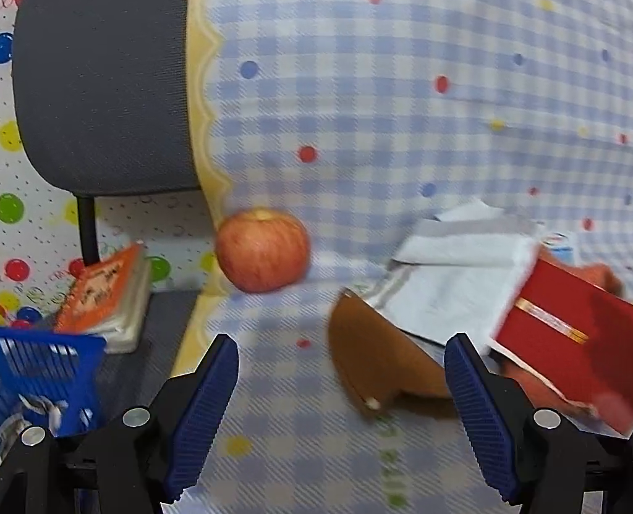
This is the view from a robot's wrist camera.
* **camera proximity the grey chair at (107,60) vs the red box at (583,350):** the red box
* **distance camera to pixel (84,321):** 25.0 centimeters
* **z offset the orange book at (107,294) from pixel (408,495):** 10.5 centimeters
